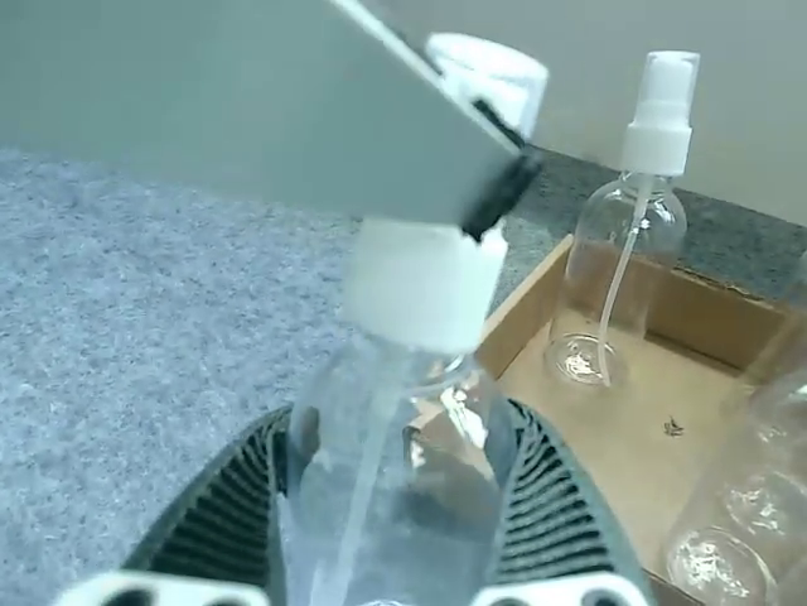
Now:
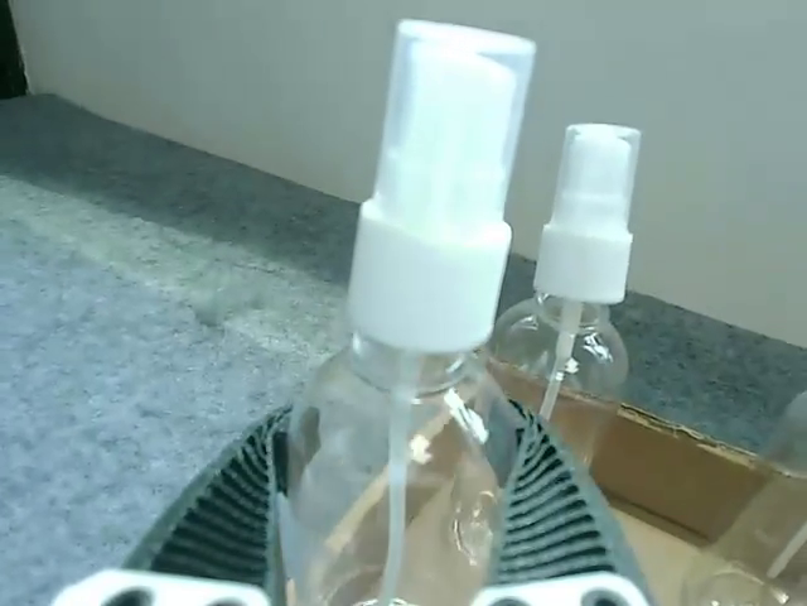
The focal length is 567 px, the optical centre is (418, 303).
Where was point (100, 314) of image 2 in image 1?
[278, 213]
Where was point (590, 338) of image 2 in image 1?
[659, 204]
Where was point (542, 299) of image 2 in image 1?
[626, 178]
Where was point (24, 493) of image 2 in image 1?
[257, 324]
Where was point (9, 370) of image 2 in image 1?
[225, 250]
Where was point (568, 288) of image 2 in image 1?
[644, 166]
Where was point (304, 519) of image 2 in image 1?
moved
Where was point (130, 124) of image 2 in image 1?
hidden
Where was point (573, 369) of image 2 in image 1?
[645, 225]
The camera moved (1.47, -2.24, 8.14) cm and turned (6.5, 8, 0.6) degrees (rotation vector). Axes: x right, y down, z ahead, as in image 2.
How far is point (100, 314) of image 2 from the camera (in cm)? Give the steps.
In image 1: (278, 213)
Lens distortion: small
Without the rotation = (278, 213) rotated by (-6.5, -8, -0.6) degrees = (192, 277)
Parallax in x = 192 − 100 = 92 px
Pixels from centre = 192 − 418 = -226 px
Depth = (focal length × move right − pixels from centre × move ahead) / parallax = (567 × 1.47 − (-226) × 8.14) / 92 = (833.49 − (-1839.64)) / 92 = 2673.13 / 92 = 29.1 cm
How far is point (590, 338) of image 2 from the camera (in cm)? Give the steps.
In image 1: (659, 204)
Lens distortion: small
Without the rotation = (659, 204) rotated by (-6.5, -8, -0.6) degrees = (567, 270)
Parallax in y = 270 − 338 = -68 px
Pixels from centre = 270 − 303 = -33 px
Depth = (focal length × move down − pixels from centre × move ahead) / parallax = (567 × (-2.24) − (-33) × 8.14) / (-68) = (-1270.08 − (-268.62)) / (-68) = -1001.46 / (-68) = 14.7 cm
